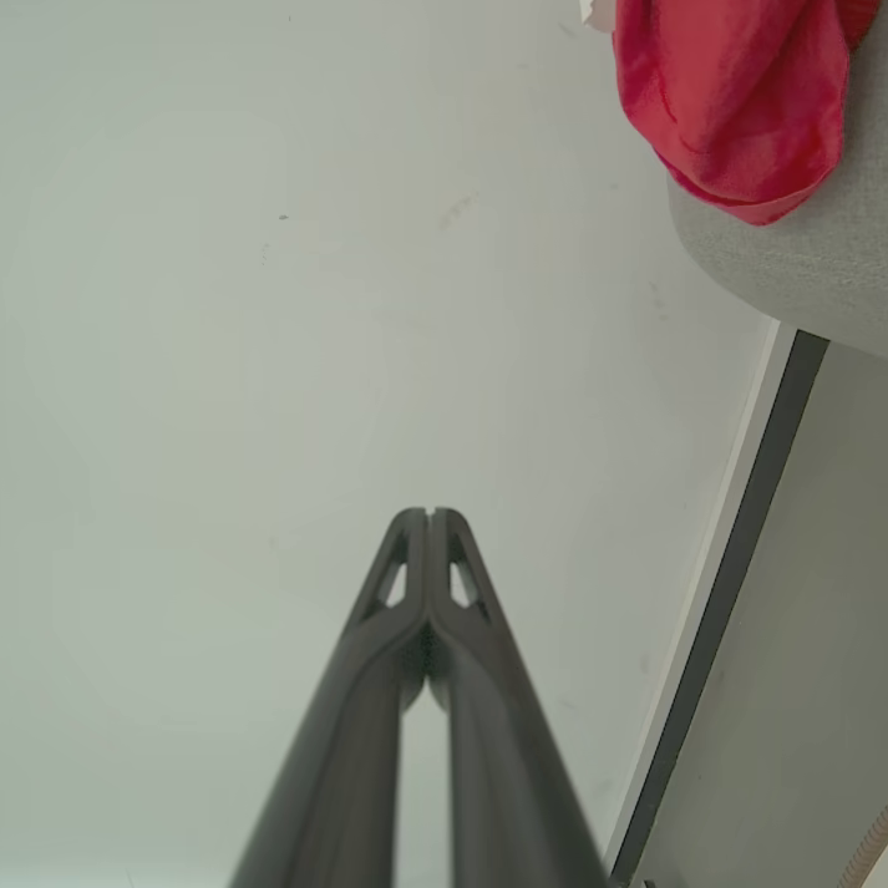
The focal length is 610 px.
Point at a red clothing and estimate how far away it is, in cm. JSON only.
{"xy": [729, 55], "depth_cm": 19.0}
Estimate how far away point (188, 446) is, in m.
0.669
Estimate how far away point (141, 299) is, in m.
0.605
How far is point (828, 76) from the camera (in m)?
0.186
